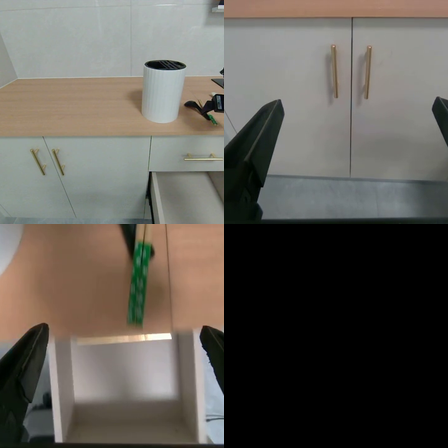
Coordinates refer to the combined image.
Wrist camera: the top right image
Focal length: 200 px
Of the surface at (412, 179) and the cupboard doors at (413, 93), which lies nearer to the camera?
The cupboard doors at (413, 93).
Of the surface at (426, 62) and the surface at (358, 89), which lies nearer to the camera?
The surface at (426, 62).
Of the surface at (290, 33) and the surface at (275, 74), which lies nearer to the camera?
The surface at (290, 33).
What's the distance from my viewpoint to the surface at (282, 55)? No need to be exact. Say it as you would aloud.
Nineteen inches.
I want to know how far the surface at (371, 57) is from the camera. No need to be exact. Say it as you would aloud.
Eighteen inches.
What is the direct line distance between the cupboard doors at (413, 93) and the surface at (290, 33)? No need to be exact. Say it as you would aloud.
Thirteen inches.
